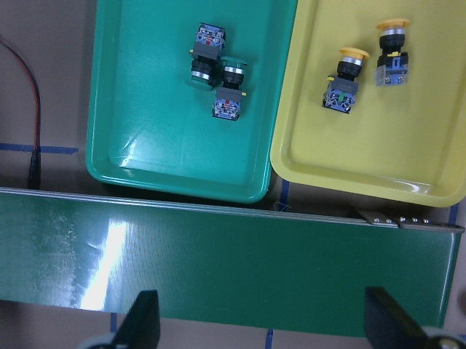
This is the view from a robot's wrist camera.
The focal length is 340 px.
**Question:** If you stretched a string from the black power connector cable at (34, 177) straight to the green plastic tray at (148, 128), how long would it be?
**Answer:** Best guess: 18.6 cm.

